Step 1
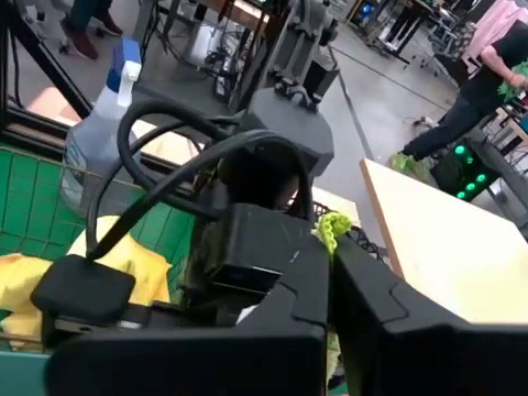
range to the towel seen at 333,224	10 cm
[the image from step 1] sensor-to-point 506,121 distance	353 cm
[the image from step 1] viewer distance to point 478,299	89 cm
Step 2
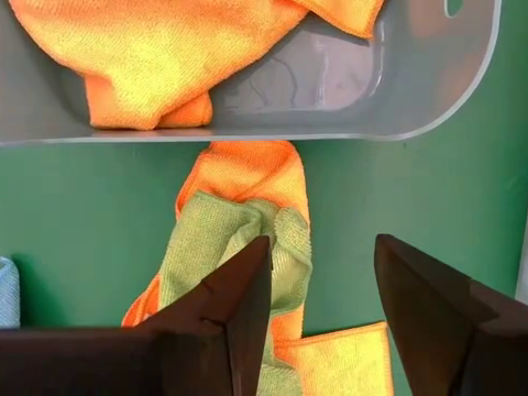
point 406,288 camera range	8 cm
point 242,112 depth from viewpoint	27 cm
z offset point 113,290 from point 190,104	6 cm
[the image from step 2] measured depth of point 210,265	25 cm
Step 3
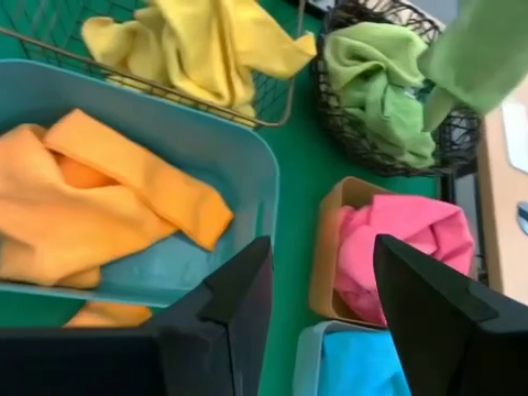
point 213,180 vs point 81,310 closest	Point 81,310
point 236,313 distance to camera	6 cm
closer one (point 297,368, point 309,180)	Point 297,368
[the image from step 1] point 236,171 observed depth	24 cm
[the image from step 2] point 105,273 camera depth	30 cm
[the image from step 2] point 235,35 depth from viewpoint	23 cm
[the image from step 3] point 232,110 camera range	38 cm
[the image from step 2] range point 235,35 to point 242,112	6 cm
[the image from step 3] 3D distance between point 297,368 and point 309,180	26 cm
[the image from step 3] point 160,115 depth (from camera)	36 cm
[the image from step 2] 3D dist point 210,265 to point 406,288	18 cm
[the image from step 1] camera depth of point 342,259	8 cm
